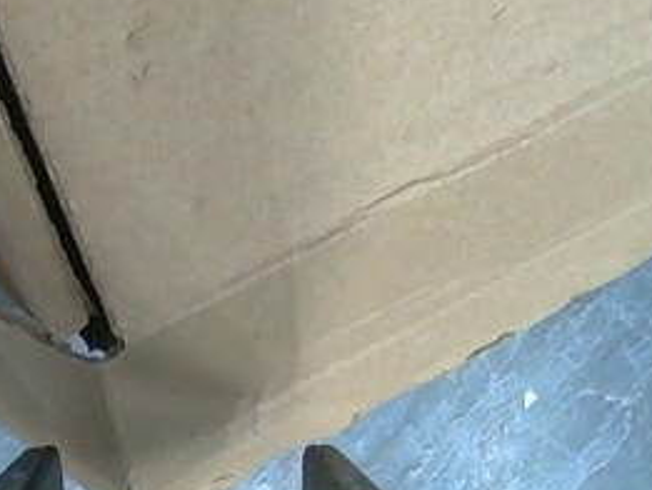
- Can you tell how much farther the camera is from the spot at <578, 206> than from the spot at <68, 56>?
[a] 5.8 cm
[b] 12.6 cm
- a
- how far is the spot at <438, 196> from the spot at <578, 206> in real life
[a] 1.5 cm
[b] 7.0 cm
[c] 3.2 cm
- c
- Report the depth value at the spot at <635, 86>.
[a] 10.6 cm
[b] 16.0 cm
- b
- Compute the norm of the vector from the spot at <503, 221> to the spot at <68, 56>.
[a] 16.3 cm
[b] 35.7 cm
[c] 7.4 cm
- c
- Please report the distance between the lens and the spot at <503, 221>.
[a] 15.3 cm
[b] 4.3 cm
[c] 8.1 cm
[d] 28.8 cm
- a
